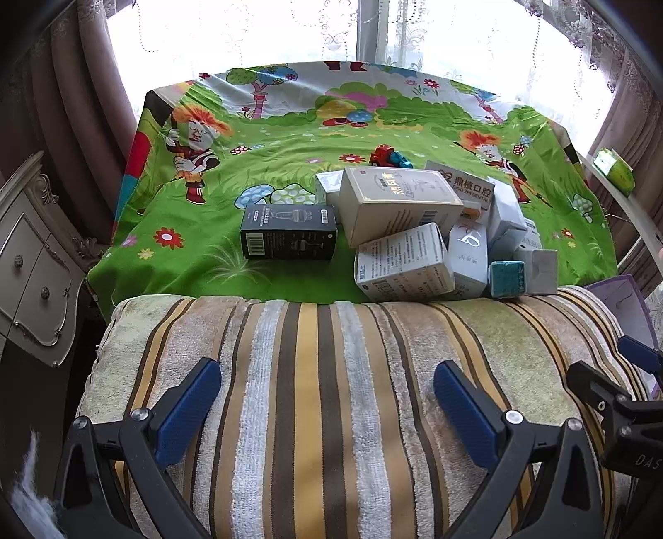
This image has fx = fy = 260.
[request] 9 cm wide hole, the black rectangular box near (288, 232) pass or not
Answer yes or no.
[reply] yes
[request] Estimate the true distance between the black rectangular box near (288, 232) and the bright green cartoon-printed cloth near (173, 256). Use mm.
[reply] 122
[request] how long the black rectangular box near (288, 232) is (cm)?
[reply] 8.2
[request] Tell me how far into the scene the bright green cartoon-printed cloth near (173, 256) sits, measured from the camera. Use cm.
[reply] 22.2
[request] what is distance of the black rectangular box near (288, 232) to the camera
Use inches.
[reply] 8.3
